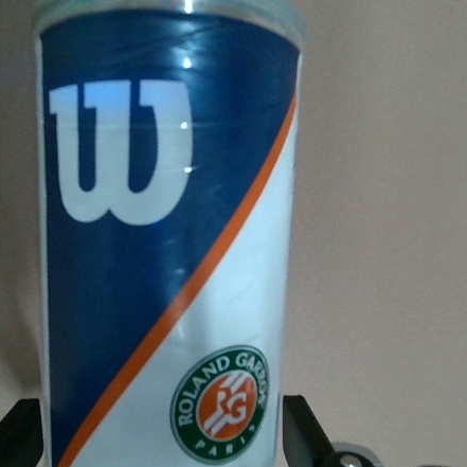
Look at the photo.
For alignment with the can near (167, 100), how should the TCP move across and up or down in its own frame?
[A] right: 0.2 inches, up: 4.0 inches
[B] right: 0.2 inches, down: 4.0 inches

[A]

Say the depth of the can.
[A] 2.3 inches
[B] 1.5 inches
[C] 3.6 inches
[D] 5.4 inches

[C]

